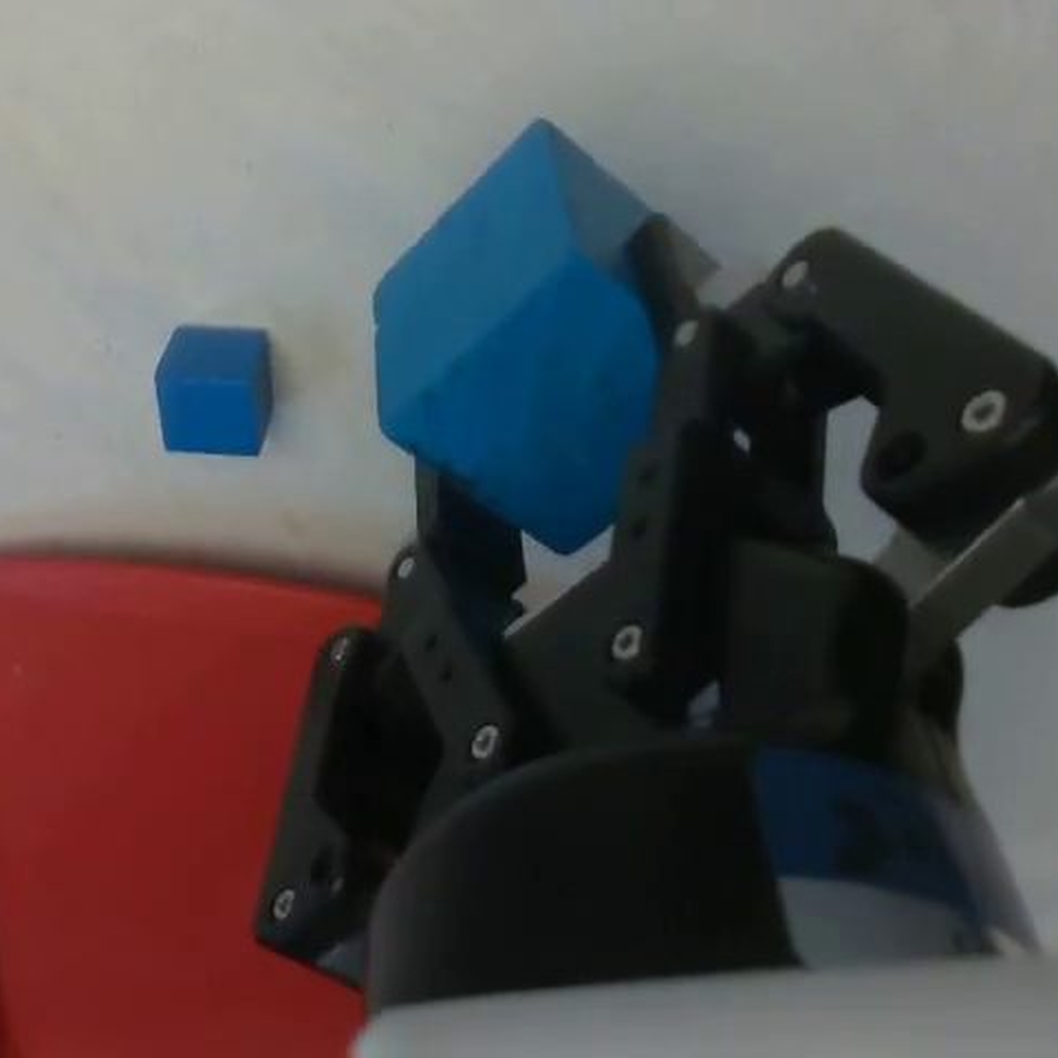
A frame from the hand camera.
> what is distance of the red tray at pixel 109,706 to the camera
52.1 centimetres
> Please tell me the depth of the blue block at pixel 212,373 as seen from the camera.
38.8 centimetres
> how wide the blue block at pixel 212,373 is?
3.5 centimetres
